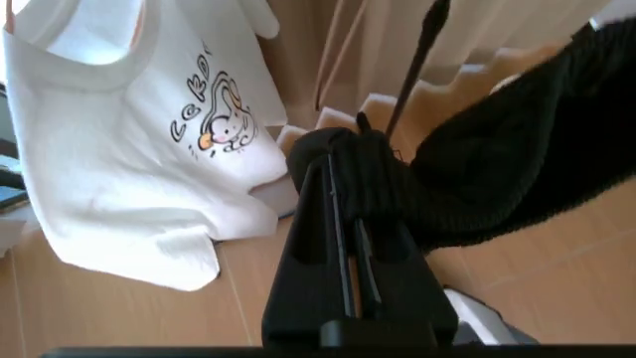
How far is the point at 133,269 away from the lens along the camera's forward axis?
14.55 inches

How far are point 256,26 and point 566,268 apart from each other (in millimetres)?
1317

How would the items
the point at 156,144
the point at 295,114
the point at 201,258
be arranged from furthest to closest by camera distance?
the point at 295,114
the point at 201,258
the point at 156,144

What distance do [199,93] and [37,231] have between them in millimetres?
1369

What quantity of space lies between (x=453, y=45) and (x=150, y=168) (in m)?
1.05

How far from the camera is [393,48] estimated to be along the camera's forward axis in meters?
1.01

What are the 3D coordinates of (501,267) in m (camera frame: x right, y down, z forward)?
(0.684, 0.321, 1.190)

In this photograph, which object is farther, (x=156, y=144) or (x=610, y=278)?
(x=610, y=278)

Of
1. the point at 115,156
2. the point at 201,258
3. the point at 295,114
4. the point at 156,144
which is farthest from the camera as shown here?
the point at 295,114

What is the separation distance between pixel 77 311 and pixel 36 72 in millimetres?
1386

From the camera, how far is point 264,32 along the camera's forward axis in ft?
2.10

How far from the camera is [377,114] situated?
1.35 meters

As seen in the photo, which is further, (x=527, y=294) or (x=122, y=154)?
(x=527, y=294)

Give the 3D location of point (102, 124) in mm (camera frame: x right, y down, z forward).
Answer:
(-193, -50, 295)

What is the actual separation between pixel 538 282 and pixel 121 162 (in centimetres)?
136.5

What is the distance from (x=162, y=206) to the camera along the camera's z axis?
39.0 centimetres

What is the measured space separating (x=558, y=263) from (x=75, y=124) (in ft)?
4.79

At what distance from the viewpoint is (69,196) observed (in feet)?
0.87

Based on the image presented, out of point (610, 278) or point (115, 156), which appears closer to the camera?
point (115, 156)

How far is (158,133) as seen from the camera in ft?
1.33

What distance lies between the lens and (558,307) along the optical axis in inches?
44.97

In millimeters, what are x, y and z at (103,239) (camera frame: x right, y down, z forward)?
(-199, 56, 305)

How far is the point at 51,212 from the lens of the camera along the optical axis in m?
0.26
